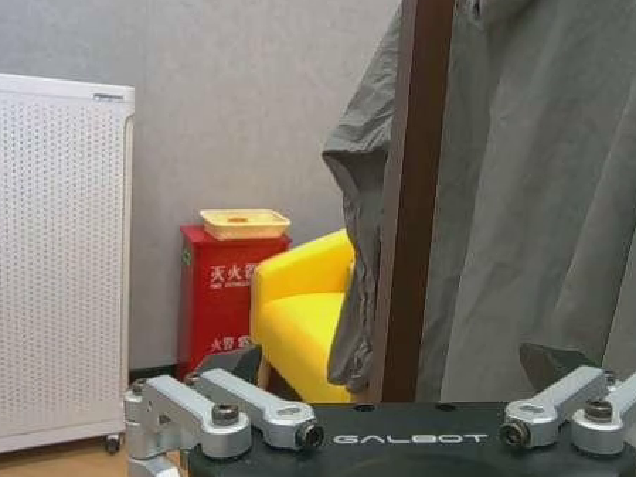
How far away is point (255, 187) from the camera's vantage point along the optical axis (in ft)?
5.82

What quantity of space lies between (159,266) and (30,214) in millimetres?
477

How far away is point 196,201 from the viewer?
1.71 metres

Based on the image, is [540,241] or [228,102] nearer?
[540,241]

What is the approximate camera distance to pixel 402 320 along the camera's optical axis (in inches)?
15.76

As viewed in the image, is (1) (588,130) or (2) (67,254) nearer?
(1) (588,130)

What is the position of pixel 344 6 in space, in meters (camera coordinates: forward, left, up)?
(1.778, -0.088, 0.748)

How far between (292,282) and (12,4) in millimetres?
962

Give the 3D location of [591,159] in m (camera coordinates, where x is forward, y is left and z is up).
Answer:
(0.311, -0.158, 0.046)

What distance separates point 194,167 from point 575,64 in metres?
1.47

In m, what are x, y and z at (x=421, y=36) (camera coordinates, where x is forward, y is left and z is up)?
(0.375, -0.071, 0.139)

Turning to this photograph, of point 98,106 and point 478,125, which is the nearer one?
point 478,125

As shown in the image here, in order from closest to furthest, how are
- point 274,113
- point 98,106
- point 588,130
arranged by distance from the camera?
1. point 588,130
2. point 98,106
3. point 274,113

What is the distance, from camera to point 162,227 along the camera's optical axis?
1677mm

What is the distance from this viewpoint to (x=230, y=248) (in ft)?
5.06

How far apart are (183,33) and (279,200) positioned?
1.861 feet

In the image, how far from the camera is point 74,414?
141.0cm

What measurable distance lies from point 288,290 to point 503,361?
1.03m

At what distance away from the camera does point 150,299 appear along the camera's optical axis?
168.7 cm

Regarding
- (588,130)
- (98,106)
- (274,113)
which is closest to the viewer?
(588,130)

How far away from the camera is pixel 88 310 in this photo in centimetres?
136.1

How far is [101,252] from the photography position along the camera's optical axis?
1.34 metres

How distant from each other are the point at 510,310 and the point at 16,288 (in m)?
1.23
